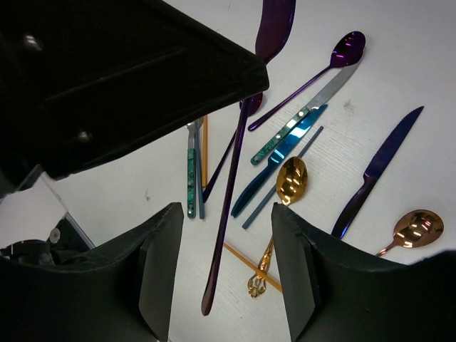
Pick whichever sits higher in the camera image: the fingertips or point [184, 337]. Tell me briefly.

The fingertips are higher in the camera image.

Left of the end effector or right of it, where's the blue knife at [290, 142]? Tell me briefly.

I'd say right.

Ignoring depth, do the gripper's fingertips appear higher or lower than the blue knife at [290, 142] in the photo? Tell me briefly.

The gripper's fingertips are lower in the photo.

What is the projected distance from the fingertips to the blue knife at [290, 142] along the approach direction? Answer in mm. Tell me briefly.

About 219 mm along the axis.

